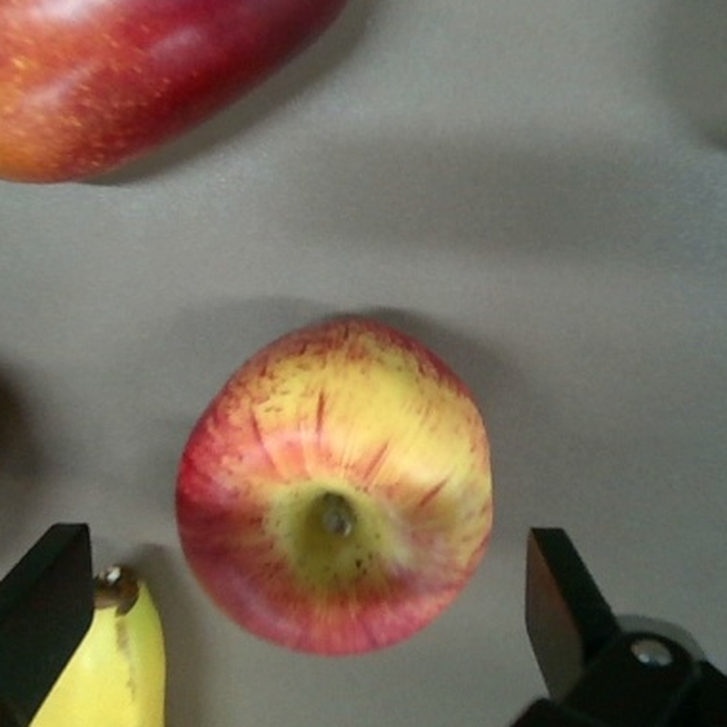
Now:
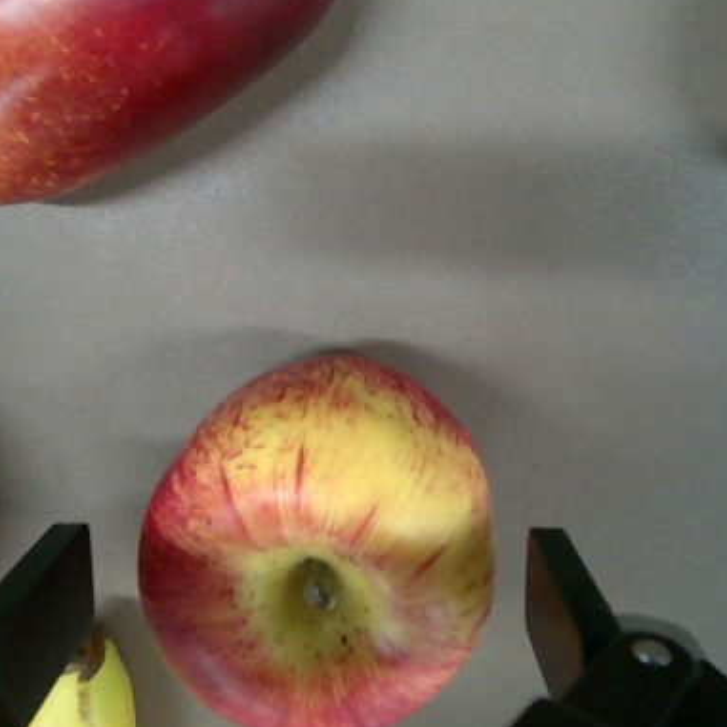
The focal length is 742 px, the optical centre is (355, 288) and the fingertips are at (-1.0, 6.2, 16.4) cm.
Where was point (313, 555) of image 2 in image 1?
[331, 489]
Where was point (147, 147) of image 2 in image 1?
[182, 131]
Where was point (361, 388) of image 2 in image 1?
[373, 344]
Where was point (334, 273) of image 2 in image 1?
[347, 247]
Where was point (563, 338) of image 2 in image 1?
[556, 307]
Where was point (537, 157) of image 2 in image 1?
[532, 140]
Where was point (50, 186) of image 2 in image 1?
[95, 165]
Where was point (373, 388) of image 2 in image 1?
[383, 345]
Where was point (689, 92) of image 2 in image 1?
[670, 82]
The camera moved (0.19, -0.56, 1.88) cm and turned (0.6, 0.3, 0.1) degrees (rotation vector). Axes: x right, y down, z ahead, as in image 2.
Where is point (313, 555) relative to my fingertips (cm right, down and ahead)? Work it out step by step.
Match in image 1: (331, 489)
Lens distortion: small
Corrected for the turn = (331, 489) rotated by (-0.6, -0.3, -0.1) degrees = (327, 497)
Shift in y = 497 - 555 = -58 px
Pixels from centre = 497 - 288 = 209 px
Depth = (focal length × move down - pixels from centre × move ahead) / shift = (742 × (-0.56) - 209 × 1.88) / (-58) = (-415.52 - 392.92) / (-58) = -808.44 / (-58) = 13.9 cm
Right of the camera = (x - centre x) × depth / focal length = (313 - 355) × 13.9 / 742 = -0.8 cm
Down from the camera = (y - centre y) × depth / focal length = (555 - 288) × 13.9 / 742 = 5.0 cm
Offset = (right, down, depth) - fingertips = (-0.8, 5.0, 13.9) - (-1.0, 6.2, 16.4) = (0.2, -1.2, -2.5) cm
Would the fingertips close on that exact spot? maybe
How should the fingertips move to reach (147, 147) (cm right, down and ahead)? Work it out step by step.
Match in image 1: (182, 131)
Lens distortion: small
Corrected for the turn = (182, 131) rotated by (-0.6, -0.3, -0.1) degrees = (178, 139)
Shift in x = 178 - 147 = 31 px
Pixels from centre = 178 - 355 = -177 px
Depth = (focal length × move right - pixels from centre × move ahead) / shift = (742 × 0.19 - (-177) × 1.88) / 31 = (140.98 - (-332.76)) / 31 = 473.74 / 31 = 15.3 cm
Right of the camera = (x - centre x) × depth / focal length = (147 - 355) × 15.3 / 742 = -4.3 cm
Down from the camera = (y - centre y) × depth / focal length = (147 - 288) × 15.3 / 742 = -2.9 cm
Offset = (right, down, depth) - fingertips = (-4.3, -2.9, 15.3) - (-1.0, 6.2, 16.4) = (-3.3, -9.1, -1.1) cm
Would the fingertips close on that exact spot? no
